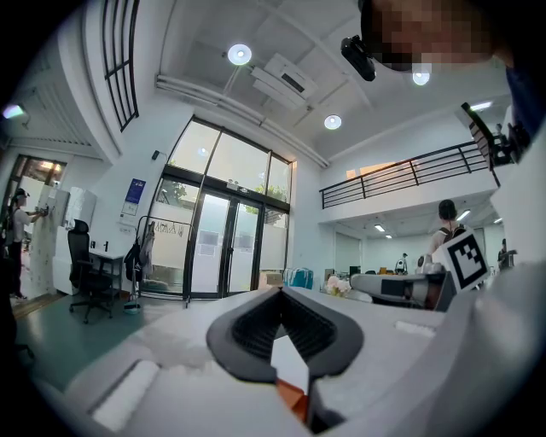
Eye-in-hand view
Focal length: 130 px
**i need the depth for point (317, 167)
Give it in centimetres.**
462.0 cm.

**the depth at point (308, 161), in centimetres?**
436.9 cm.

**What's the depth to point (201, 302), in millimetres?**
Somewhere near 2058 mm.

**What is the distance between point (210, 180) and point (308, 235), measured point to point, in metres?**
Best guess: 3.037 m.

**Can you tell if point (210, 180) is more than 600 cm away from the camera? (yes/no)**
No

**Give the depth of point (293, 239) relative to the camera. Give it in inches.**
Looks like 137.3 in.

